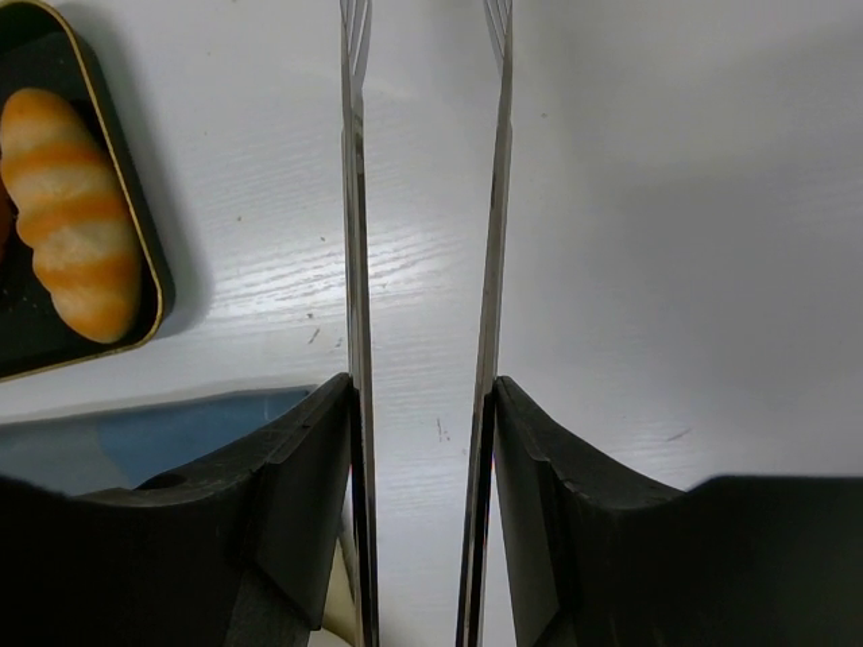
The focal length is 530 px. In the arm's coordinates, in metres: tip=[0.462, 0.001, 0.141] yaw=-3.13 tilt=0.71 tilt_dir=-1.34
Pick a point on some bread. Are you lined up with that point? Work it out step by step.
Bread: pixel (58, 175)
Where the gripper would land if lowered vertically: (479, 313)
Error right in the picture ≈ -0.204 m
Error up in the picture ≈ 0.068 m
Picture right, in the arm's axes = (cos(yaw), sin(yaw)) = (cos(-3.13), sin(-3.13)) = (-1.000, -0.012)
Picture up, in the arm's axes = (-sin(yaw), cos(yaw)) = (0.012, -1.000)
Move = error right × picture right + error up × picture up = -0.204 × (-1.000, -0.012) + 0.068 × (0.012, -1.000) = (0.205, -0.066) m
Target = tip + move = (0.462, 0.001) + (0.205, -0.066) = (0.667, -0.065) m
Length of the move = √(0.205² + (-0.066)²) = 0.215 m
Lined up (within 0.02 m)? 0.215 ≥ 0.02, so no
